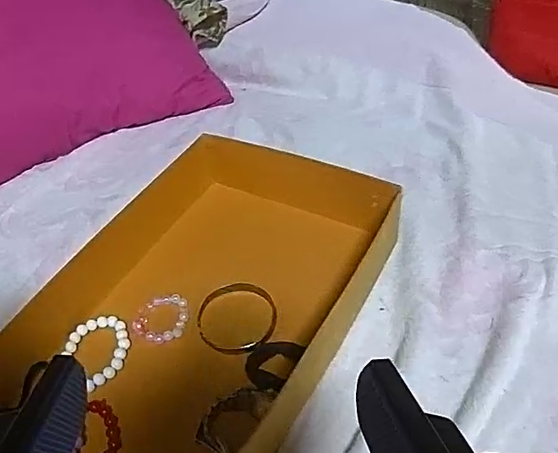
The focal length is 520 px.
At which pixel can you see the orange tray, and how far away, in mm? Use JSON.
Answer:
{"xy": [382, 241], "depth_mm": 396}

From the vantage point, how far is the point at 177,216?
491 millimetres

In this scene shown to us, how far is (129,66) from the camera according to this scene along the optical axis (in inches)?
24.98

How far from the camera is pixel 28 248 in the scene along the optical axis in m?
0.487

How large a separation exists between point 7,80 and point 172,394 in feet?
1.456

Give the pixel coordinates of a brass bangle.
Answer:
(238,317)

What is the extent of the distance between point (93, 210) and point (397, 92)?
1.411 ft

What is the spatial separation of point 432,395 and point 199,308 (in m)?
0.193

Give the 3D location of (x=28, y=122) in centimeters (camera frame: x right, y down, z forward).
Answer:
(-30.1, -12.7, 57.1)

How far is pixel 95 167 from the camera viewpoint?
23.38 inches

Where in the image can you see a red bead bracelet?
(101, 439)

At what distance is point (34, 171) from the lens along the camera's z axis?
22.65 inches

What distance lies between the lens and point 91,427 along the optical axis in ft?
1.097

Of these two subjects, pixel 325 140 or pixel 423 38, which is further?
pixel 423 38

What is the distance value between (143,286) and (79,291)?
0.188 feet

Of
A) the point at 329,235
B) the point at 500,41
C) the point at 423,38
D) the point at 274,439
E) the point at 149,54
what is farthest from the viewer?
the point at 500,41

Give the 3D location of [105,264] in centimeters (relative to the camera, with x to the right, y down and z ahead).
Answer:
(-14.5, 3.2, 41.9)

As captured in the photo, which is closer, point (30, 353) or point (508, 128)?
point (30, 353)

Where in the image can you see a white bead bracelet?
(101, 351)

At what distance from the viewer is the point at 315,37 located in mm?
759

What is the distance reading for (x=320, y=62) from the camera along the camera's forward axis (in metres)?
0.741
